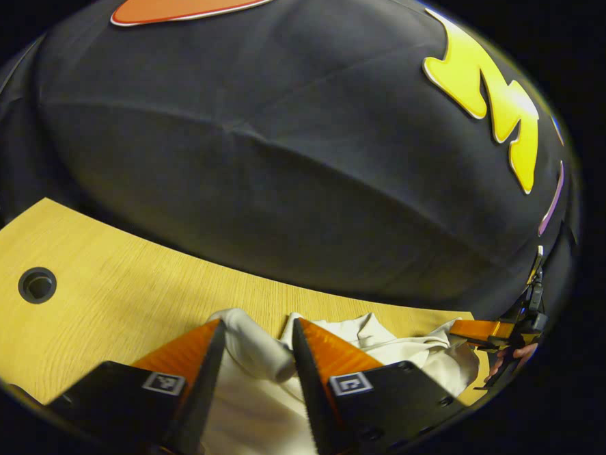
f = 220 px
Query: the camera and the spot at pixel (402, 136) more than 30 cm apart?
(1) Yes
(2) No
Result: 2
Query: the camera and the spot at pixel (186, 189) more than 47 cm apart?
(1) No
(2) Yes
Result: 1
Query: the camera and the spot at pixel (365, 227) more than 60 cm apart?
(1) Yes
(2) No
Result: 2
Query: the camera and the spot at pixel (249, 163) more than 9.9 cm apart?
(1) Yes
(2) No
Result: 1
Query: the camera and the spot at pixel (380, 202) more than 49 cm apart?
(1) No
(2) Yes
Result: 1
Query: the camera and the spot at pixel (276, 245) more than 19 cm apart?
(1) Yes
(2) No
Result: 1
